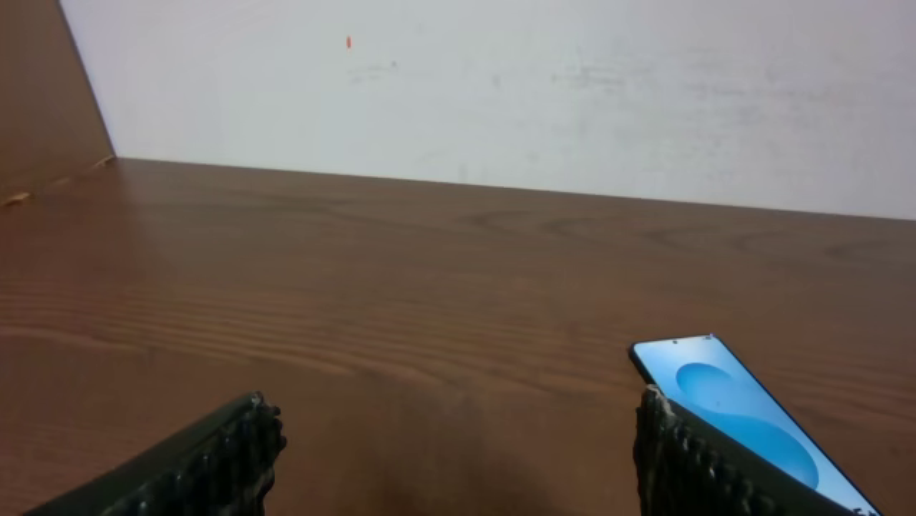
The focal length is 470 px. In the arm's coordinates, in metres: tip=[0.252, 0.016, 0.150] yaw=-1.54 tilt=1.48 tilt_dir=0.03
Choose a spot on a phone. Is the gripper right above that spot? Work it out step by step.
Phone: pixel (697, 373)
Spot straight below the gripper: below the picture
Error right in the picture ≈ 0.170 m
Error up in the picture ≈ 0.170 m
Picture right, in the arm's axes = (cos(yaw), sin(yaw)) = (cos(-1.54), sin(-1.54)) = (0.031, -1.000)
Picture up, in the arm's axes = (-sin(yaw), cos(yaw)) = (1.000, 0.031)
Move = error right × picture right + error up × picture up = 0.170 × (0.031, -1.000) + 0.170 × (1.000, 0.031) = (0.175, -0.165) m
Goal = tip + move = (0.252, 0.016) + (0.175, -0.165) = (0.427, -0.149) m
Distance to move = √(0.175² + (-0.165)²) = 0.241 m
Lined up (within 0.02 m)? 0.241 ≥ 0.02, so no
